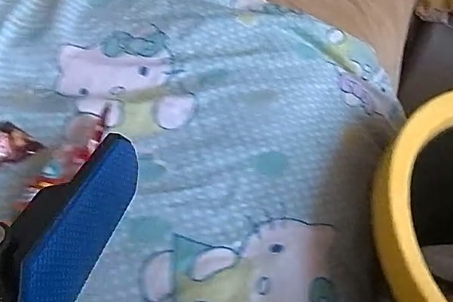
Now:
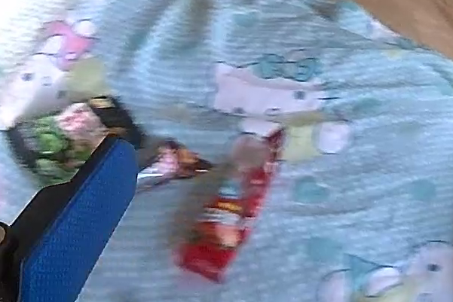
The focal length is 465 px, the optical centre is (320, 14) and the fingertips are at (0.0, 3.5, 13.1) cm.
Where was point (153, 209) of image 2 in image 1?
out of view
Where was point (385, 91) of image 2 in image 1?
[237, 60]
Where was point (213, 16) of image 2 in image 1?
[66, 0]
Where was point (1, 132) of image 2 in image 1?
out of view
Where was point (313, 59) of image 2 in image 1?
[160, 33]
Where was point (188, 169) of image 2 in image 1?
[18, 151]
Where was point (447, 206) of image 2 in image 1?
[299, 180]
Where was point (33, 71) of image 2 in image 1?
out of view
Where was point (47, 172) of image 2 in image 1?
out of view
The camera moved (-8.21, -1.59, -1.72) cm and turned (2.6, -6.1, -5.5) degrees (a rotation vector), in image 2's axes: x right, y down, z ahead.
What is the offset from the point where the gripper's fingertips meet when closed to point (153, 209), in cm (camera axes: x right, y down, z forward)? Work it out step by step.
In image 1: out of view, so can't triangulate
Estimated depth ~ 23.2 cm
Right of the camera ~ -9.3 cm
Down from the camera ~ 10.9 cm
From the fingertips = (right, down, depth) - fingertips = (-9.3, 10.9, 23.2) - (0.0, 3.5, 13.1) = (-9.3, 7.4, 10.1) cm
Between the fingers? no
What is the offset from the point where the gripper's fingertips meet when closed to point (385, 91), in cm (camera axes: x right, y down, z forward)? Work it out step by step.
In image 1: (237, 60)
Lens distortion: small
With the camera's turn undone = (237, 60) rotated by (-2.6, 6.1, 5.5) degrees = (282, 75)
Parallax in x = 282 - 385 = -103 px
Pixels from centre = 282 - 320 = -38 px
Depth = (focal length * move right - pixels from centre * move ahead) / parallax = (465 * (-8.21) - (-38) * (-1.72)) / (-103) = (-3817.65 - 65.36) / (-103) = -3883.01 / (-103) = 37.7 cm
Right of the camera ~ 5.4 cm
Down from the camera ~ 6.4 cm
From the fingertips = (right, down, depth) - fingertips = (5.4, 6.4, 37.7) - (0.0, 3.5, 13.1) = (5.4, 2.9, 24.6) cm
Between the fingers? no
